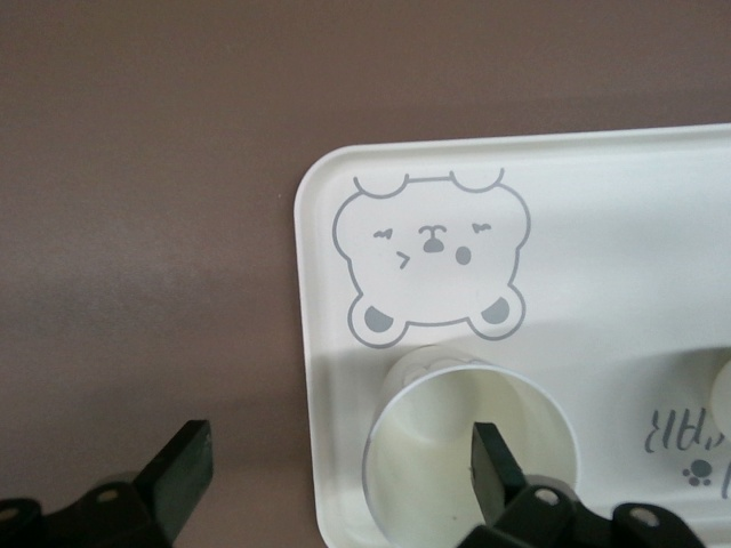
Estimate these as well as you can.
Please say whether the tray near (564, 259) lies to the right of the robot's hand. Reply YES or NO.
YES

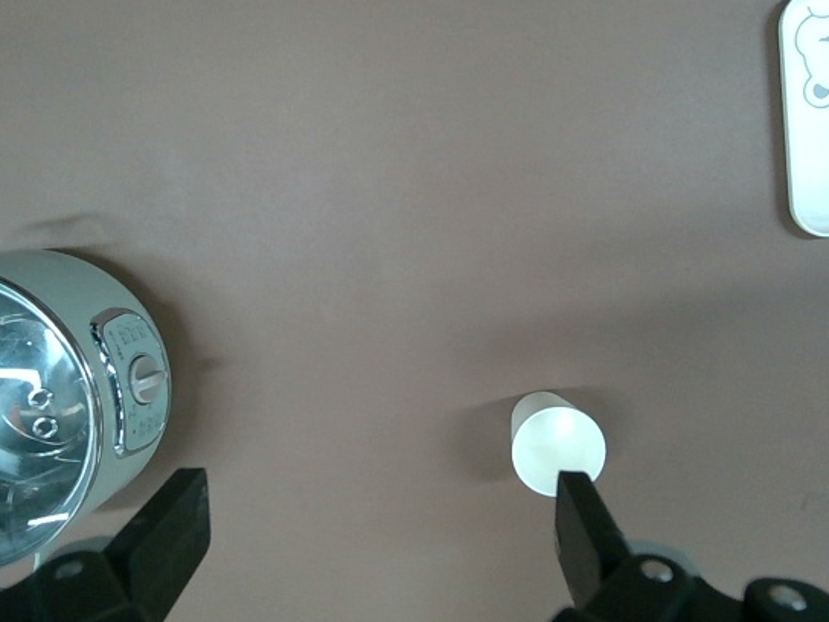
Please say whether the white IKEA cup near (558, 439) lies to the right of the robot's hand. Reply YES or NO.
YES

